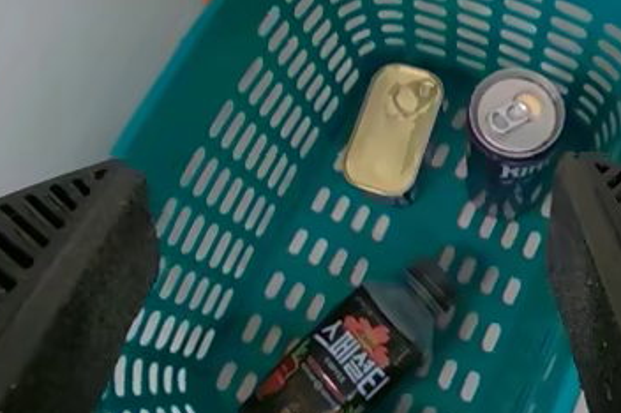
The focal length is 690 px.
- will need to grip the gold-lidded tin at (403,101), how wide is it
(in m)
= 0.054
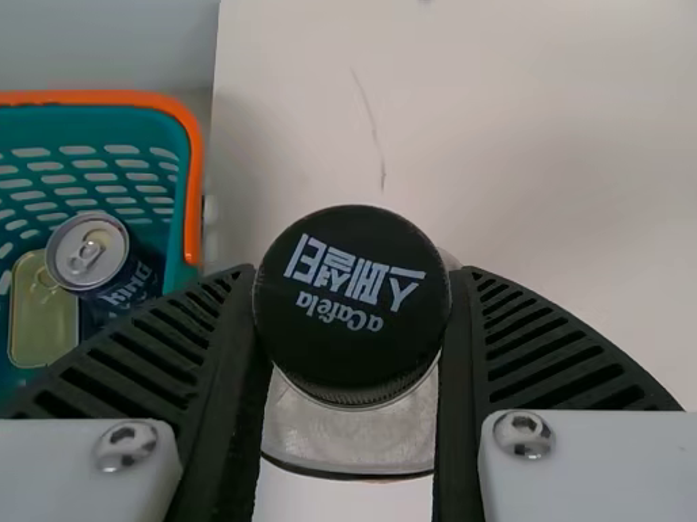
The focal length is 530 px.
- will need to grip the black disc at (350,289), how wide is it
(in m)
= 0.038
